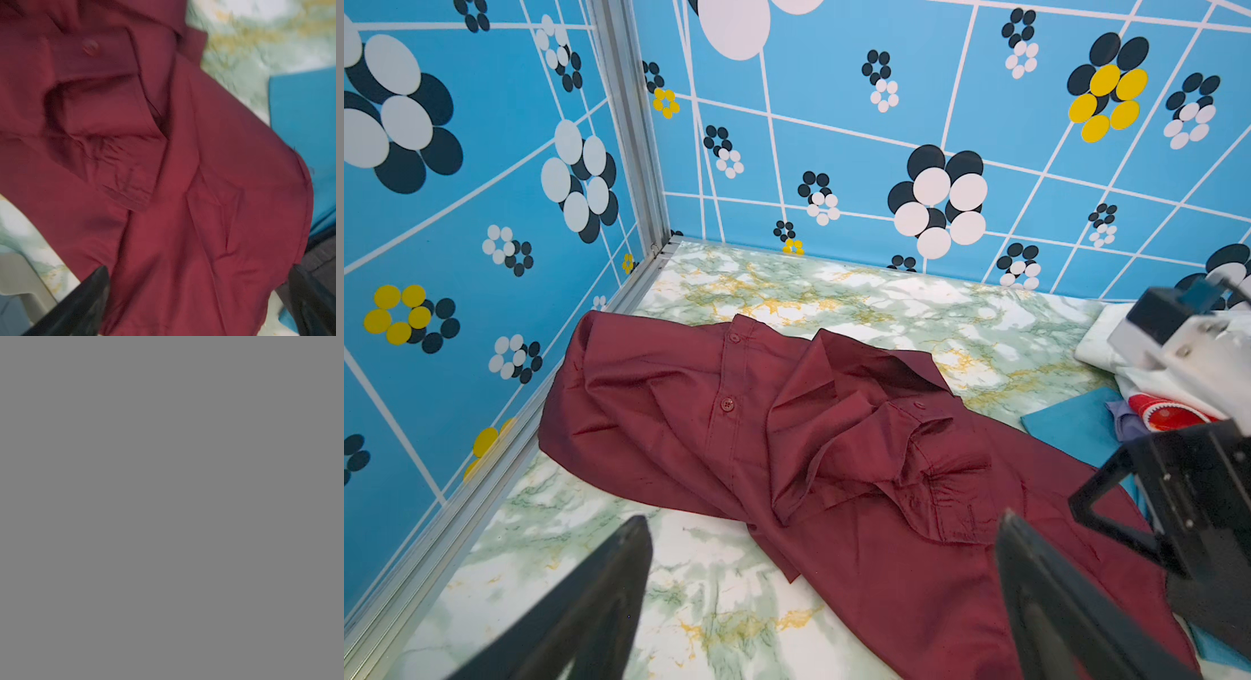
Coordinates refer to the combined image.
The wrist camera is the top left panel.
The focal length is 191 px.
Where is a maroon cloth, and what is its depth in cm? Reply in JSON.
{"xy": [145, 148], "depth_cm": 17.1}
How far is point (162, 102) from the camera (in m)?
0.156
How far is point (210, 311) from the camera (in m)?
0.180
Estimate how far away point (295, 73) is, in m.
0.168
